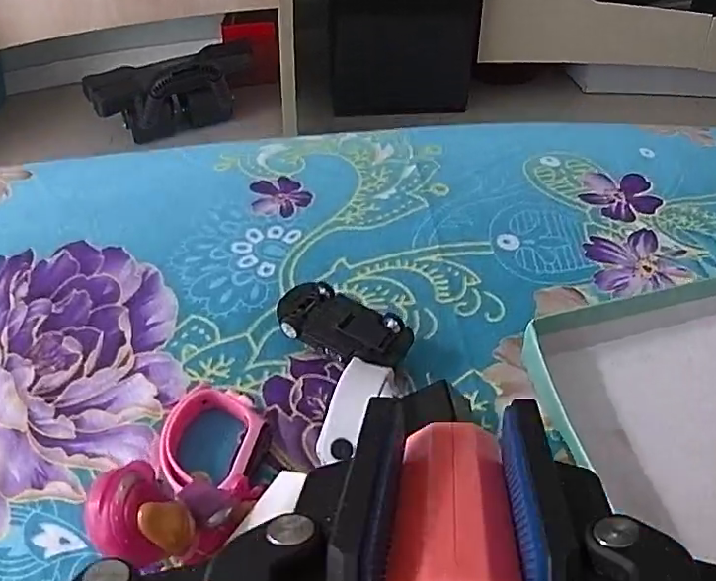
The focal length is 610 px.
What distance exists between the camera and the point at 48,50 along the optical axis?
1.486 metres

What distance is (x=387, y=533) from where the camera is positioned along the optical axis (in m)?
0.085

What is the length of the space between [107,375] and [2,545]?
0.114 metres

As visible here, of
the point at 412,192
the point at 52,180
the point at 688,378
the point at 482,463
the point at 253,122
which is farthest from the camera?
the point at 253,122

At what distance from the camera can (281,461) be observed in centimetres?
28.0

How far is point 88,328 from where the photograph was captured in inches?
13.23

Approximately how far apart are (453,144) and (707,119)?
1.332 m

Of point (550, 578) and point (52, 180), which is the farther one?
point (52, 180)

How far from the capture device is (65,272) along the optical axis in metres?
0.370

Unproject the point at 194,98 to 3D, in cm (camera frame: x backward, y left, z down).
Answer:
(-125.6, 37.0, -41.5)

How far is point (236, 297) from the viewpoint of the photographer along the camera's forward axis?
351 mm

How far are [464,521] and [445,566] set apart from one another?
0.034 ft

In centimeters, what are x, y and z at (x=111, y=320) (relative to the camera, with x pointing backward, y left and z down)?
(-34.2, 14.8, 1.9)

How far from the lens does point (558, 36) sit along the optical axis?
4.257 ft

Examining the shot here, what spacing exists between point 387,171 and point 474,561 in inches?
14.92

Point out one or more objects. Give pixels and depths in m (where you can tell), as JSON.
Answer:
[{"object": "tray", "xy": [553, 351]}, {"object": "pink watch", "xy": [217, 440], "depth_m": 0.286}, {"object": "white band", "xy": [351, 410]}, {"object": "black toy car", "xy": [346, 322], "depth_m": 0.312}]

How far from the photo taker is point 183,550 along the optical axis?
20.2 centimetres

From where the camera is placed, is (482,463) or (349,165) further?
(349,165)
